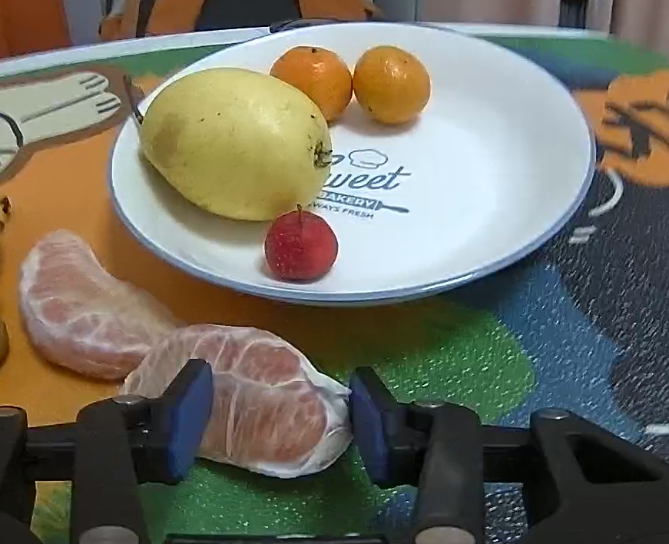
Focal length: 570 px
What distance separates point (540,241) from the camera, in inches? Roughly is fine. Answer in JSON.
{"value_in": 7}
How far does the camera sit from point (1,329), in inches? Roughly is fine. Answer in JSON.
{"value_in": 8}
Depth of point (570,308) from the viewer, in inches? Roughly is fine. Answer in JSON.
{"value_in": 8}
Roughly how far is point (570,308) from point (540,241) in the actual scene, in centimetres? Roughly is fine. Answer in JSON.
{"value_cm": 5}
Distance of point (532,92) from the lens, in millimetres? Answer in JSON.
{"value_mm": 253}
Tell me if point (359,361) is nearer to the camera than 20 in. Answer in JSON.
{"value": true}
